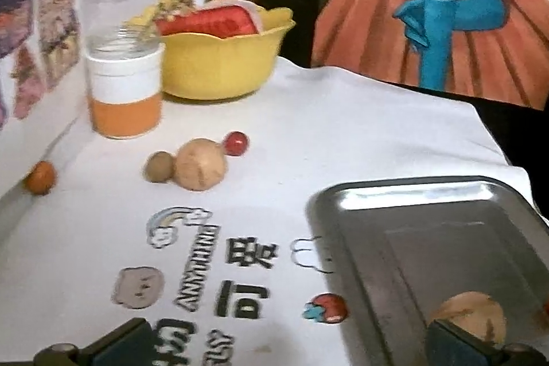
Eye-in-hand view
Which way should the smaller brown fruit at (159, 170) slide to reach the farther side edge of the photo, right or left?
Right.
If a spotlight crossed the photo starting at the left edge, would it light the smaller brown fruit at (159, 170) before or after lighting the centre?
Before.
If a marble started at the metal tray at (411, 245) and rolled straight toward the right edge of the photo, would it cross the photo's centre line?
No.
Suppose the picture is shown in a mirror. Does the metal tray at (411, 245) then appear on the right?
No.
